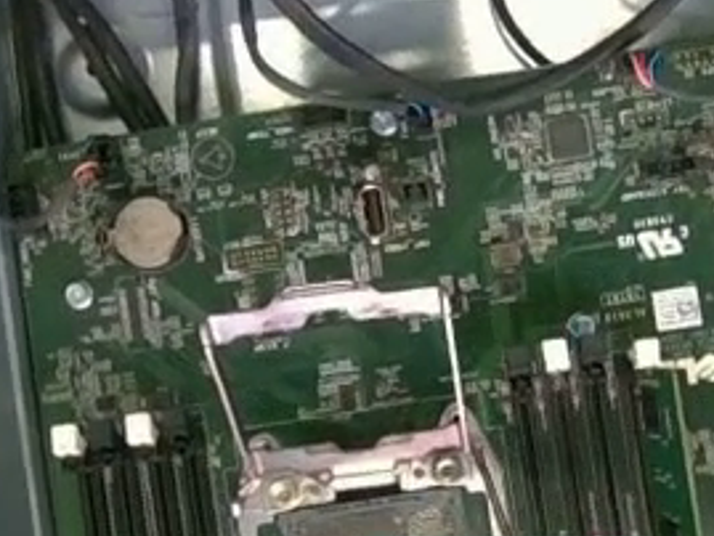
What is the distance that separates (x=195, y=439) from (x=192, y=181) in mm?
73

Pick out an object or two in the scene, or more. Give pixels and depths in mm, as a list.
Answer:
- cpu cover (295, 317): 302 mm

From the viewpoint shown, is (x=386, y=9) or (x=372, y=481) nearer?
(x=372, y=481)

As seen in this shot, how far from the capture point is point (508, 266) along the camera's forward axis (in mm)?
298

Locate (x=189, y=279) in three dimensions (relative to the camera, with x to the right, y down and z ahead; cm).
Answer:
(-4.7, 0.3, 30.8)

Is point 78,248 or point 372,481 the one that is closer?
point 372,481

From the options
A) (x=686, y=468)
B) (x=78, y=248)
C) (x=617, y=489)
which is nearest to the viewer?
(x=686, y=468)

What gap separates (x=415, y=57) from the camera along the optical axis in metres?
0.317

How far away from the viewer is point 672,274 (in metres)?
0.293

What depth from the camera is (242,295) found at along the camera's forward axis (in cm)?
30.6

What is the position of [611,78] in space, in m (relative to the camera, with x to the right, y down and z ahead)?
(0.073, -0.055, 0.298)

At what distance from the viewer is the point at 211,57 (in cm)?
32.8

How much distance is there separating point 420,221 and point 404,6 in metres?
0.068

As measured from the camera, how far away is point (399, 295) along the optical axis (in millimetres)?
297

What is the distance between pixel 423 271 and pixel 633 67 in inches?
3.20

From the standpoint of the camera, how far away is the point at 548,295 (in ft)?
0.974

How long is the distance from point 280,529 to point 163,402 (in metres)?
0.049

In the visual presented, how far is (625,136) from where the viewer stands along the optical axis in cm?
29.6
